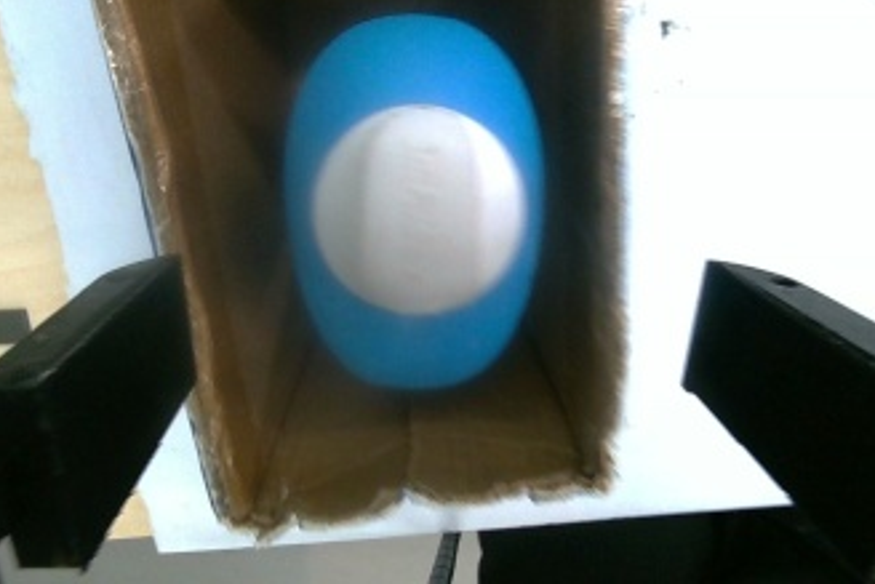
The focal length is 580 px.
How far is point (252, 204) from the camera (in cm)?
18.3
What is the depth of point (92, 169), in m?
0.293
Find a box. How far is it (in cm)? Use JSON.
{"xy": [457, 444], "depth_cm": 15.2}
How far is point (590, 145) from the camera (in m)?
0.119
